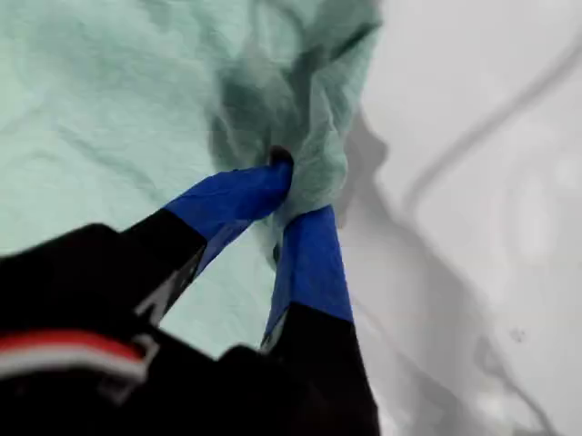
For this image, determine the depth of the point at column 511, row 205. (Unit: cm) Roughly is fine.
The point at column 511, row 205 lies at roughly 21 centimetres from the camera.

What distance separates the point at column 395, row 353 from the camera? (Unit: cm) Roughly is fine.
Relative to the camera, the point at column 395, row 353 sits at a depth of 27 centimetres.

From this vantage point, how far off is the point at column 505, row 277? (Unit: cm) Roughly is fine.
The z-distance from the camera to the point at column 505, row 277 is 23 centimetres.

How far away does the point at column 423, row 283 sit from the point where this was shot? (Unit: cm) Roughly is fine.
The range from the camera to the point at column 423, row 283 is 25 centimetres.

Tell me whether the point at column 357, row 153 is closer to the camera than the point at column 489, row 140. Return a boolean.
false

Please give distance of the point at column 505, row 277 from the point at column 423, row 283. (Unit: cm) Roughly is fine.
Going straight from the point at column 505, row 277 to the point at column 423, row 283 covers 4 centimetres.

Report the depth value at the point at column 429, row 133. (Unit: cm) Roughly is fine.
The range from the camera to the point at column 429, row 133 is 22 centimetres.

